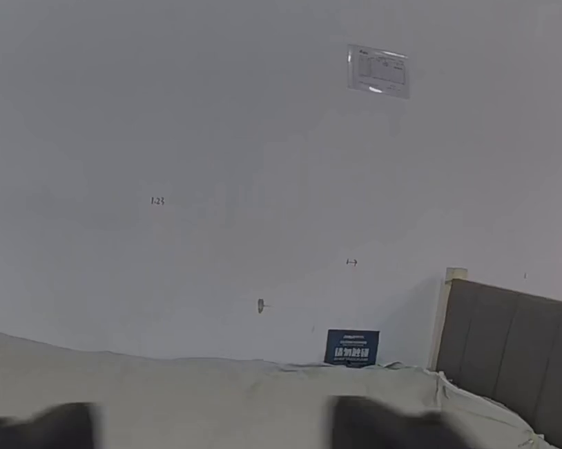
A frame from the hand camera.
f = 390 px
The camera is separated from the point at x=108, y=445 by 56 centimeters.
distance from the point at x=366, y=213 to the point at x=297, y=27 is roughly 65 centimeters
A straight line from the point at x=557, y=293 to the point at x=352, y=236 would be 98 centimeters long.
Of the point at x=299, y=164 and the point at x=557, y=293, the more distant from the viewpoint is the point at x=557, y=293.
A straight line from the point at x=299, y=164 to the point at x=556, y=247 would be 113 centimeters long.
Measured from the camera, the point at x=556, y=247 is 138 centimeters away.
